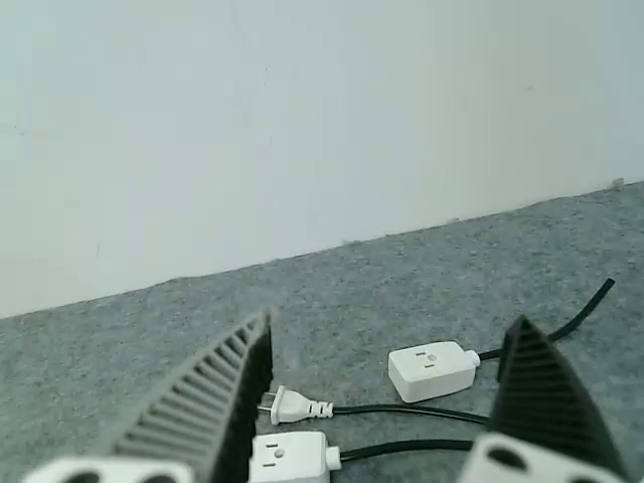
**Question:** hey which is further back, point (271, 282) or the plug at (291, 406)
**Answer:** point (271, 282)

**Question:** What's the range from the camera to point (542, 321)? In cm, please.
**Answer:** 34.2

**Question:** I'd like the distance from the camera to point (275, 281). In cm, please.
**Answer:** 45.2

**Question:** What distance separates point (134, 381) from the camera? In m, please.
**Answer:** 0.346

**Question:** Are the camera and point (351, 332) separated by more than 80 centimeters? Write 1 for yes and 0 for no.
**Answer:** 0

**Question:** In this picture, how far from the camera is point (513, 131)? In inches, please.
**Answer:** 18.7

